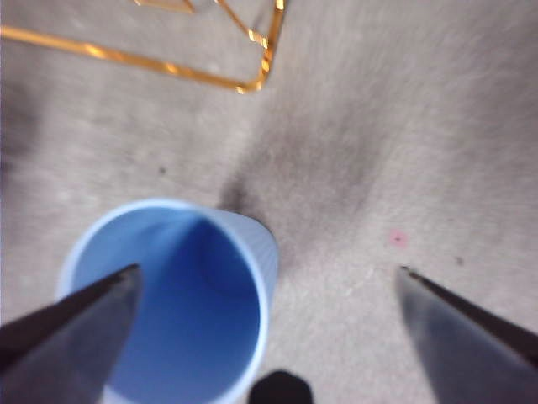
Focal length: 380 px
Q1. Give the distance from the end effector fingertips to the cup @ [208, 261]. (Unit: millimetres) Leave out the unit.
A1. 122

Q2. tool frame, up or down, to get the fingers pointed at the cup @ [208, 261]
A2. down

